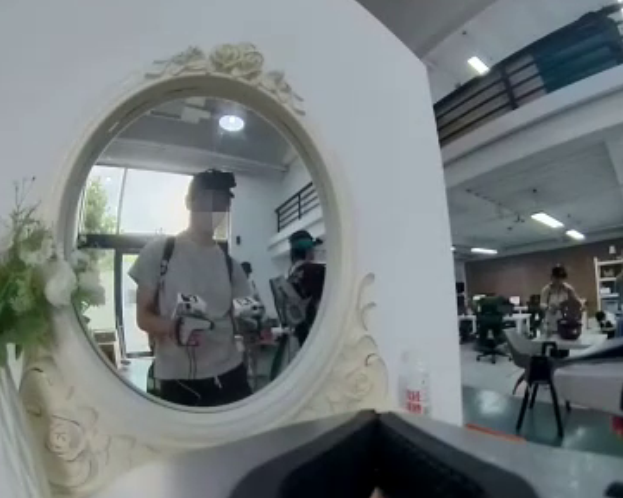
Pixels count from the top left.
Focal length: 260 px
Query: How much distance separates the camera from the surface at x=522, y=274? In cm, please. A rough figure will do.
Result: 396 centimeters
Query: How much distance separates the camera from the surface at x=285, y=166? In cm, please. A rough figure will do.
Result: 54 centimeters
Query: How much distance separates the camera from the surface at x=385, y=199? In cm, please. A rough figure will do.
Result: 62 centimeters
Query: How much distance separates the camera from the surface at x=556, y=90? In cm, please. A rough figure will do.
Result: 155 centimeters
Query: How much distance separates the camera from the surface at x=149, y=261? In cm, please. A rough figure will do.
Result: 41 centimeters
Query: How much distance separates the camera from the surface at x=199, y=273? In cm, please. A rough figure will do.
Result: 44 centimeters
